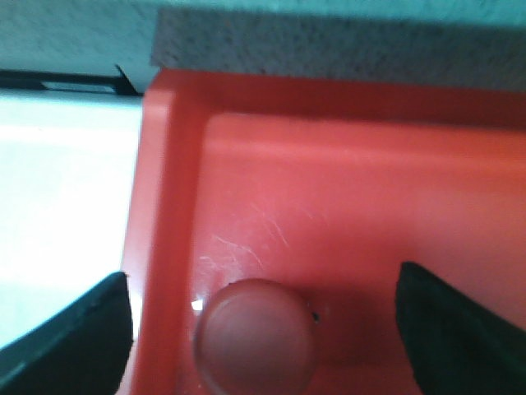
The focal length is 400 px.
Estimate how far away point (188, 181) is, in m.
0.20
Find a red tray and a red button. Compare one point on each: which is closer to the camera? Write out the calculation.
Red tray: pixel (345, 206), depth ≈ 20.7 cm
Red button: pixel (257, 337), depth ≈ 12.0 cm
Depths: 12.0 < 20.7
Closer: red button
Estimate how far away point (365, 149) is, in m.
0.21
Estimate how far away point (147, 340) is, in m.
0.17
